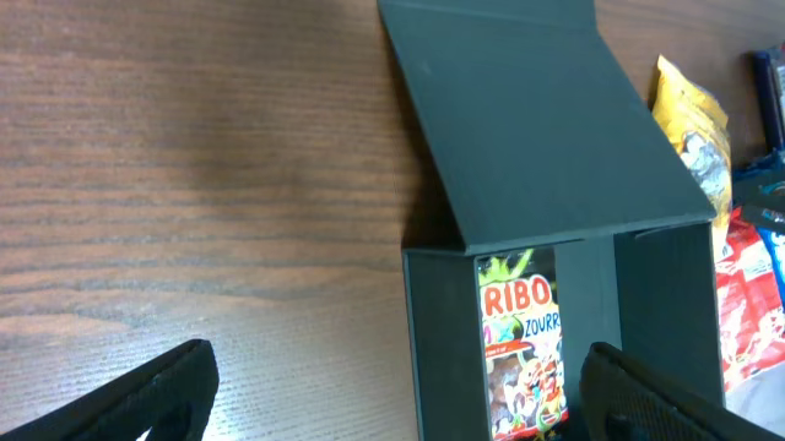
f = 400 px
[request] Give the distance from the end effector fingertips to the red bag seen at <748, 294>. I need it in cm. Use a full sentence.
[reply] The red bag seen at <748, 294> sits 42.5 cm from the gripper's fingertips.
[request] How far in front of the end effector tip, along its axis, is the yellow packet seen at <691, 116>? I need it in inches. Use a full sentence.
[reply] The remaining forward travel before the fingers are even with the yellow packet seen at <691, 116> is 11.1 in.
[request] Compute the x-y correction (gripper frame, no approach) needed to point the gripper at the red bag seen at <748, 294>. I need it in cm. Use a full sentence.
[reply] The sideways and vertical offset from the gripper's axis to the red bag seen at <748, 294> is 32.6 cm to the right and 14.9 cm down.
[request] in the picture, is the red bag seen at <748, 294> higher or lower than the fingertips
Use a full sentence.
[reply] The red bag seen at <748, 294> is higher in the picture.
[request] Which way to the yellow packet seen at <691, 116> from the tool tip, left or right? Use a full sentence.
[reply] From the hand's current position, the yellow packet seen at <691, 116> is to the right.
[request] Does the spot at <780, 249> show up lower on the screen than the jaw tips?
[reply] No.
